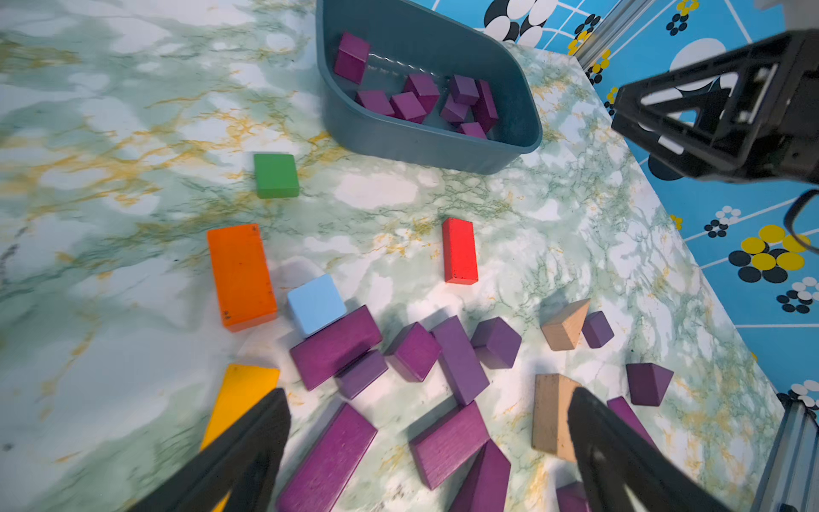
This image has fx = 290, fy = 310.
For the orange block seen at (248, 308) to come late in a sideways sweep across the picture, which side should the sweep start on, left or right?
Right

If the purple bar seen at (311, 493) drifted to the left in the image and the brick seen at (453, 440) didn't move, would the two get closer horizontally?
No

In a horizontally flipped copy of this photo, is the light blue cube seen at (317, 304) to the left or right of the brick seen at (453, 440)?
Right

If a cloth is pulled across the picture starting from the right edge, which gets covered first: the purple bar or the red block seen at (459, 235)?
The red block

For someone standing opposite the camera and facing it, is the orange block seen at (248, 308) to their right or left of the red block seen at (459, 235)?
Right

